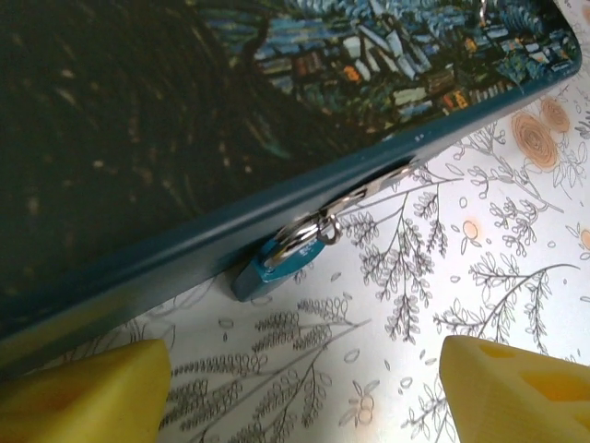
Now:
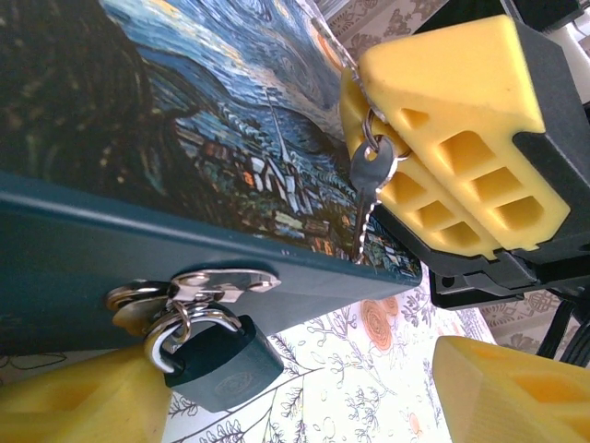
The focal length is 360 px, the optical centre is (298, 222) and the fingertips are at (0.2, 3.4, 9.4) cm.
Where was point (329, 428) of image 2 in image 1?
[470, 231]
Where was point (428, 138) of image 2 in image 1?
out of view
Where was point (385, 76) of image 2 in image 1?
out of view
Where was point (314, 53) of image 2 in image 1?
out of view
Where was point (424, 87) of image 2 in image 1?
out of view
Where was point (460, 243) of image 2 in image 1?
out of view
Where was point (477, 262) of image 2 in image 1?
out of view
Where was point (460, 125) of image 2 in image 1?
out of view
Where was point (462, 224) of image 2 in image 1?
out of view
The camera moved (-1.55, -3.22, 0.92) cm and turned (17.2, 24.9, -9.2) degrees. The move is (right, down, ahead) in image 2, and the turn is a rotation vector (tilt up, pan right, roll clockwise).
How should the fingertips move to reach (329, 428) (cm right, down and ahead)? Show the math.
Match in image 1: (470, 231)
Lens distortion: small
Without the rotation = (470, 231) rotated by (-17.2, -24.9, 9.2) degrees = (294, 353)
Disparity in y = 353 - 428 = -75 px
Pixels from centre = 353 - 222 = 131 px
Depth = (focal length * move down - pixels from centre * move ahead) / disparity = (360 * (-3.22) - 131 * 0.92) / (-75) = (-1159.2 - 120.52) / (-75) = -1279.72 / (-75) = 17.1 cm
Right of the camera = (x - centre x) * depth / focal length = (329 - 298) * 17.1 / 360 = 1.5 cm
Down from the camera = (y - centre y) * depth / focal length = (428 - 222) * 17.1 / 360 = 9.8 cm
From the fingertips = (right, down, depth) - fingertips = (1.5, 9.8, 17.1) - (0.2, 3.4, 9.4) = (1.3, 6.4, 7.7) cm
Between the fingers? no
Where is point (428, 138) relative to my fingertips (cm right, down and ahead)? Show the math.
Match in image 1: out of view, so can't triangulate
Depth by eye: about 7.9 cm
Right of the camera = (x - centre x) * depth / focal length = (428 - 298) * 7.9 / 360 = 2.9 cm
Down from the camera = (y - centre y) * depth / focal length = (138 - 222) * 7.9 / 360 = -1.8 cm
From the fingertips = (right, down, depth) - fingertips = (2.9, -1.8, 7.9) - (0.2, 3.4, 9.4) = (2.7, -5.2, -1.5) cm
Between the fingers? no
